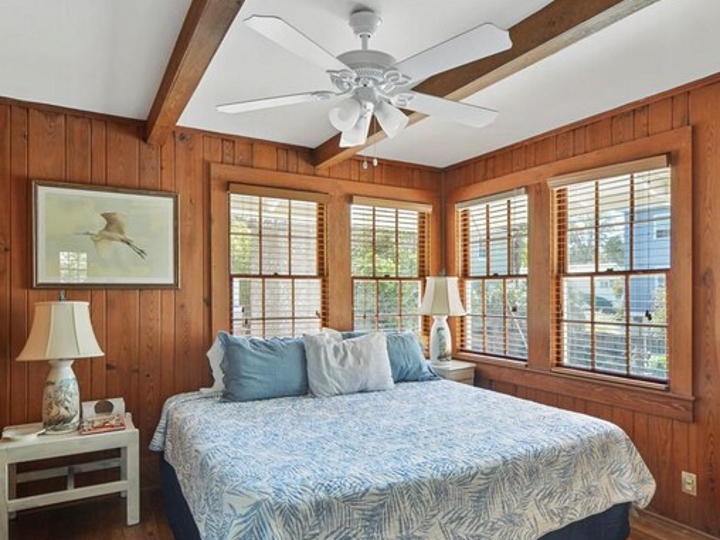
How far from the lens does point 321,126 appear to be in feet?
11.0

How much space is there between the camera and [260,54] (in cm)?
228

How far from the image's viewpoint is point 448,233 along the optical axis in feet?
14.9

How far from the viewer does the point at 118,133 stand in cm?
312

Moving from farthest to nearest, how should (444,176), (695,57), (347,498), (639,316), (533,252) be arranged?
(444,176) > (533,252) > (639,316) > (695,57) > (347,498)

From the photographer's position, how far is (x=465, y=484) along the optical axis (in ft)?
6.16

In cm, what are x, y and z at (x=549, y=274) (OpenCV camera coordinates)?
(137, 3, 358)

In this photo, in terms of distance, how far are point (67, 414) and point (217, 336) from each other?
101 centimetres

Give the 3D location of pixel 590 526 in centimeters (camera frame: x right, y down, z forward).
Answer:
(105, 117, 226)

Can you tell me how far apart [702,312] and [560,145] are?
1.44 meters

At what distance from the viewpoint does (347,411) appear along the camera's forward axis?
2666mm

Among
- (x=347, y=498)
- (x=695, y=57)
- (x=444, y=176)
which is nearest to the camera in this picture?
(x=347, y=498)

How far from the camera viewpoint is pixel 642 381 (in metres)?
3.01

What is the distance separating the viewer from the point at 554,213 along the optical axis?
3590 mm

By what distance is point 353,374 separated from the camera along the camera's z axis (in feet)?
10.1

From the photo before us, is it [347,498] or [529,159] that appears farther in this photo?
[529,159]

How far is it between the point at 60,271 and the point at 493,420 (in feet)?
8.70

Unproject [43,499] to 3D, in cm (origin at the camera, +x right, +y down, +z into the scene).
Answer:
(-162, 117, 241)

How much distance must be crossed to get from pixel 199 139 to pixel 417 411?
7.72 ft

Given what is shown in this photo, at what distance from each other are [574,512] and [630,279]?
1582mm

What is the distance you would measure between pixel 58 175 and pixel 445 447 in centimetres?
274

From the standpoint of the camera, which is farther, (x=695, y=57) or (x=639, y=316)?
(x=639, y=316)

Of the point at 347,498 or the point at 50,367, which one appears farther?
the point at 50,367
